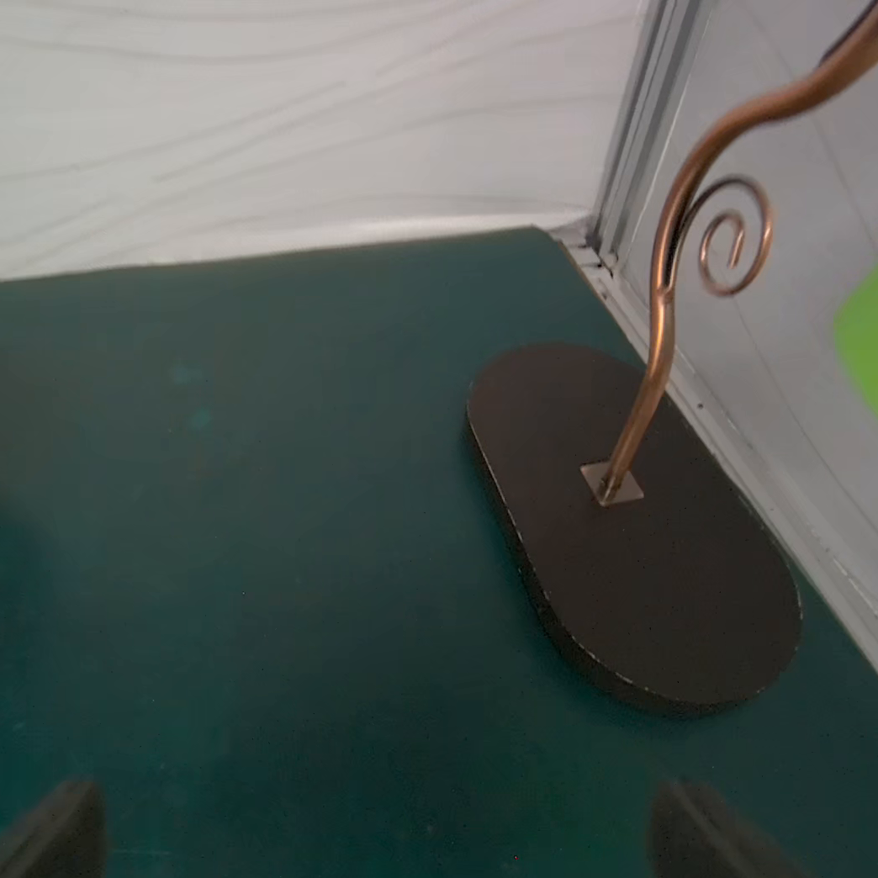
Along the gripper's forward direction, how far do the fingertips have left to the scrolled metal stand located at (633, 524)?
About 8.0 inches
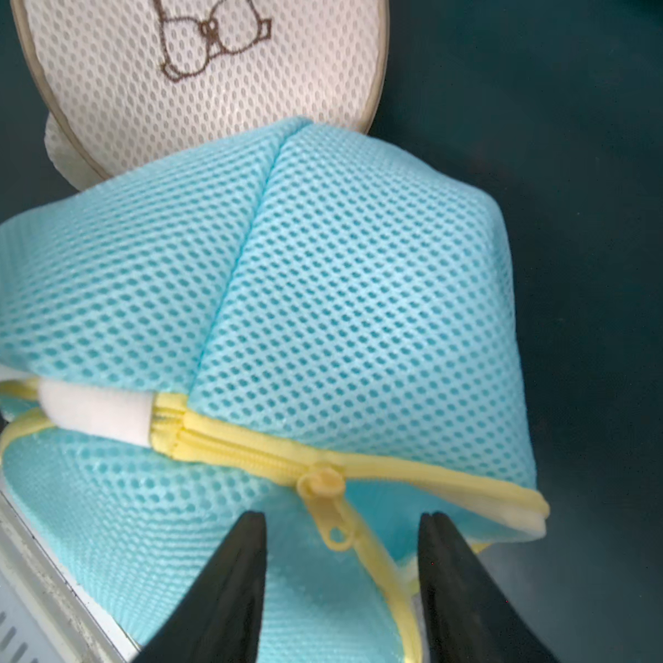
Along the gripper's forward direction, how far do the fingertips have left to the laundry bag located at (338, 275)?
About 1.4 inches
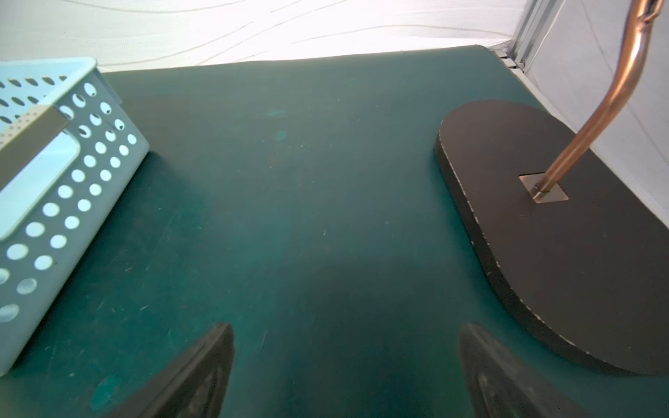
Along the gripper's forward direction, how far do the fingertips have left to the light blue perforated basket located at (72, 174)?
About 3.9 inches
